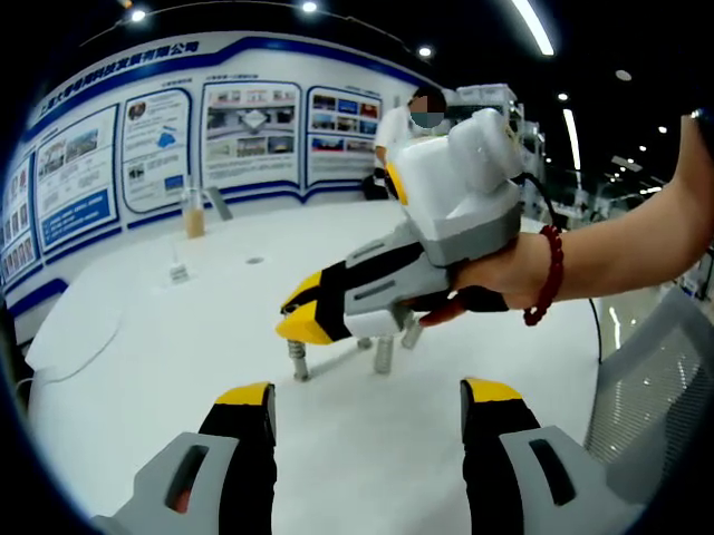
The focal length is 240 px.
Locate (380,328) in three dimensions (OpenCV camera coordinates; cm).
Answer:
(1.0, 3.2, 13.4)

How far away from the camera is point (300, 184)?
218.2 cm

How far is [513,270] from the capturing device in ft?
0.39

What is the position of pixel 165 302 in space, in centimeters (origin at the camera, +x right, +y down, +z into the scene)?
(-34.3, 5.1, 30.3)

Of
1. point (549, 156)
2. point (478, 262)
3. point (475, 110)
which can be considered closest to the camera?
point (478, 262)

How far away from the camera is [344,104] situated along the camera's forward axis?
205.5cm

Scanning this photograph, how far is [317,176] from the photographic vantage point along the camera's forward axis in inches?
88.80

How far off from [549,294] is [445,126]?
10.364 ft

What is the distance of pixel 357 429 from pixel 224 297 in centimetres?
29.6

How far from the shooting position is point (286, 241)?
60.6cm

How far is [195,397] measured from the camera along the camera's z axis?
164 mm

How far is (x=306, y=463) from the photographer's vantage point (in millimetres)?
129

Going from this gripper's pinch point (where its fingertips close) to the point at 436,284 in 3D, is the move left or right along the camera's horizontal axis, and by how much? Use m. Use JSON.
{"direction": "right", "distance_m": 0.035}

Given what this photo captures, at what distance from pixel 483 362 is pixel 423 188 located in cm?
21.3

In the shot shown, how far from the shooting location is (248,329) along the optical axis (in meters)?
0.27

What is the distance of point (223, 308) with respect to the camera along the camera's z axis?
30.9 cm

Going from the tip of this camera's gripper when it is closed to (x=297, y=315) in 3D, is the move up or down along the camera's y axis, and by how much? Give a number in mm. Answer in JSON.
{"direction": "up", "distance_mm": 29}

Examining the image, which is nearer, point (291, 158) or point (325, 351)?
point (325, 351)

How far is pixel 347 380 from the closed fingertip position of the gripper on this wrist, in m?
0.11

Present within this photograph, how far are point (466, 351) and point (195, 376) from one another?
30.4 centimetres

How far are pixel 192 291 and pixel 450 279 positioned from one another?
1.371 ft

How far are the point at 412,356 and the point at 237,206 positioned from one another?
2.14 m

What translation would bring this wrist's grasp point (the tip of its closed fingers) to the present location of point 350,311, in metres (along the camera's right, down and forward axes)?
(-0.011, -0.036, 0.021)

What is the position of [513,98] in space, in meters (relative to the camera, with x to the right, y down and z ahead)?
(1.573, -1.826, 1.576)

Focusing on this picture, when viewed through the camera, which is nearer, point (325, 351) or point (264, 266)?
point (325, 351)

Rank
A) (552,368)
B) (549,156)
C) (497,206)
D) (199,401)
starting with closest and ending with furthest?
(497,206) < (199,401) < (552,368) < (549,156)

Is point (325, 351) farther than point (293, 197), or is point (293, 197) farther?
point (293, 197)
